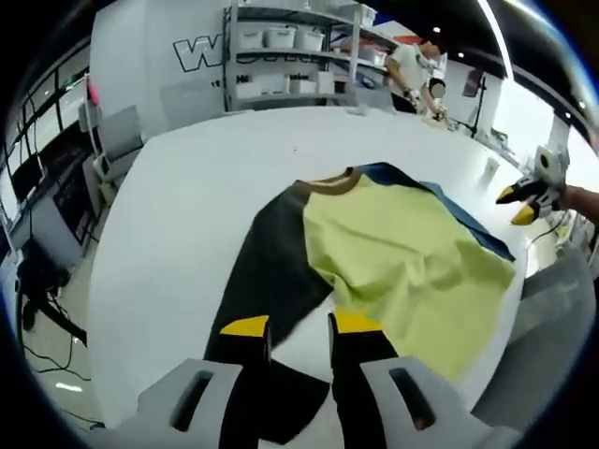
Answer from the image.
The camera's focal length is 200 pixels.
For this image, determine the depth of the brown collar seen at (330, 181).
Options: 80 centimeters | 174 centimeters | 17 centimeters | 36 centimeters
36 centimeters
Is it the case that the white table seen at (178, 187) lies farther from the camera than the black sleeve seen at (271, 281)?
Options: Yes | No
Yes
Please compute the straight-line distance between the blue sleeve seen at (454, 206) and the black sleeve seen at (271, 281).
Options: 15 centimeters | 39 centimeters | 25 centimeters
39 centimeters
